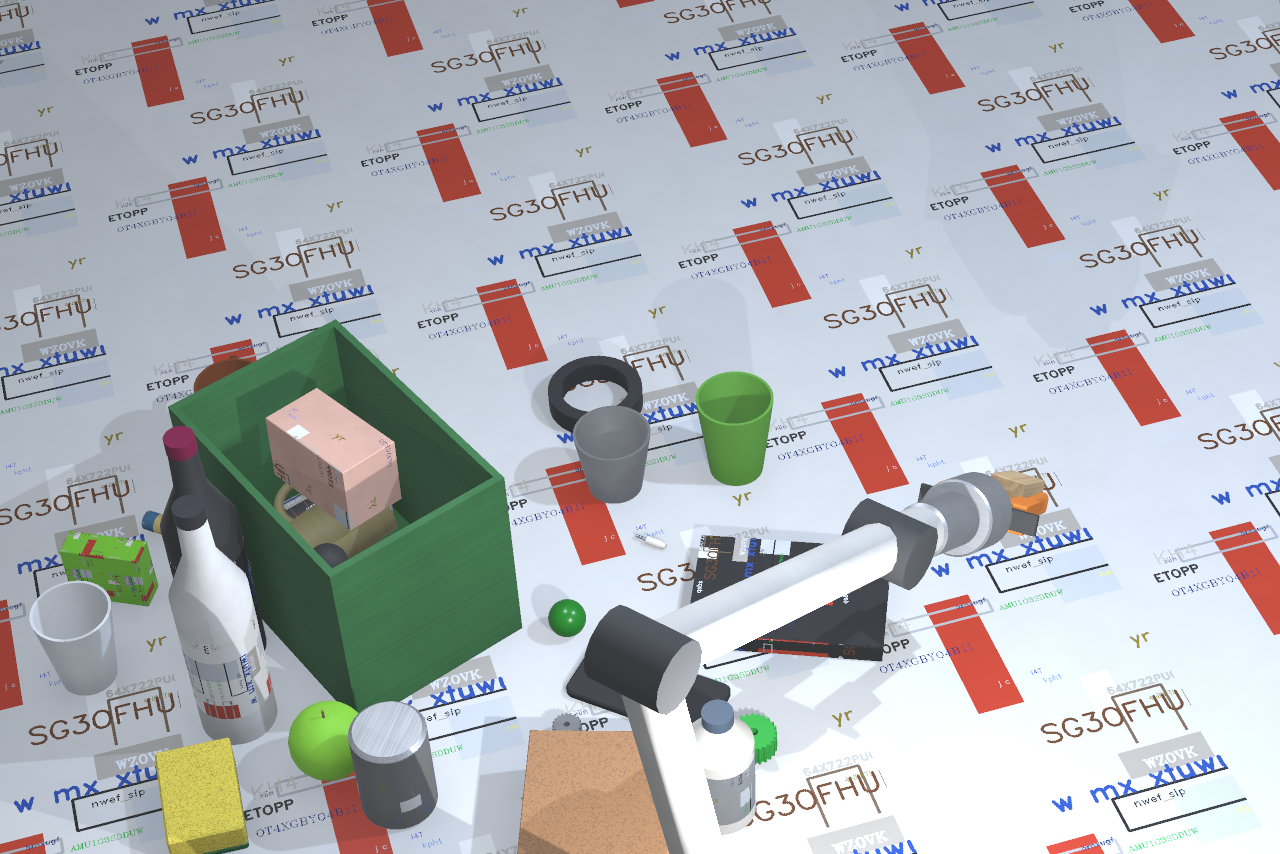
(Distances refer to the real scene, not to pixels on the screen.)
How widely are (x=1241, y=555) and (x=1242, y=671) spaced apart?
0.157 meters

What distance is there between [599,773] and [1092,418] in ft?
2.433

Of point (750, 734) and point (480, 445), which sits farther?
point (480, 445)

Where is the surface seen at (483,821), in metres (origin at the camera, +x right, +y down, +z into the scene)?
(-0.149, 0.377, 2.412)

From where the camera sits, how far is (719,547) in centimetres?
262.4

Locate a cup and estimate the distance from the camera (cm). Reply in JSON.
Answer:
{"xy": [613, 451], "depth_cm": 273.1}

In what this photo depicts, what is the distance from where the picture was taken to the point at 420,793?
2.383 meters

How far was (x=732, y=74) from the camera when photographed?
10.631 feet

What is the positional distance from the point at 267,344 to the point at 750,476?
603 mm

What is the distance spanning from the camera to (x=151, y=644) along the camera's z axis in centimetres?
259.2

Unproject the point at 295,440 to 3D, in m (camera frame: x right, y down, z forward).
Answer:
(-0.341, 0.013, 2.497)

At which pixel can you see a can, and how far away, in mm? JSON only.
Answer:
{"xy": [393, 765], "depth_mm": 2337}

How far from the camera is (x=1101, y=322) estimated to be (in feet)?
9.428

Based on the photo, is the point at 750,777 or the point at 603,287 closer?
the point at 750,777

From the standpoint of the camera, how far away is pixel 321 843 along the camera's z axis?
2.403 meters

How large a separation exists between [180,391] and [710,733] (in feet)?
2.831

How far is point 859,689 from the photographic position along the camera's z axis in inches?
98.69

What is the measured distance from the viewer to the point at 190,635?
2384 mm

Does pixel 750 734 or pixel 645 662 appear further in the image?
pixel 750 734
